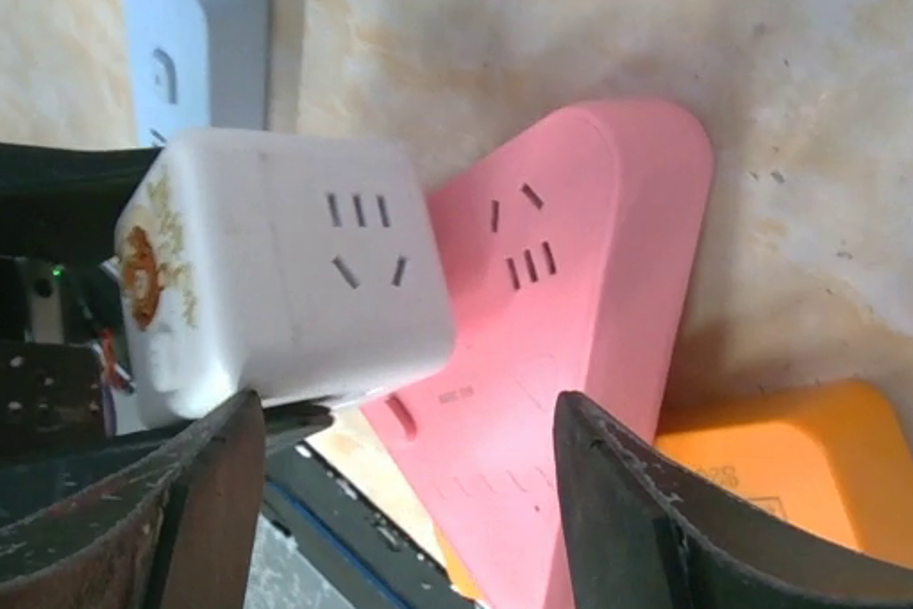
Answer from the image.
With left and right reversed by mistake, which of the white cube adapter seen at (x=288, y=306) or the pink power strip would be picked as 'the one on the left'? The pink power strip
If a hand at the photo's centre retreats from the white cube adapter, does it go right or left? Right
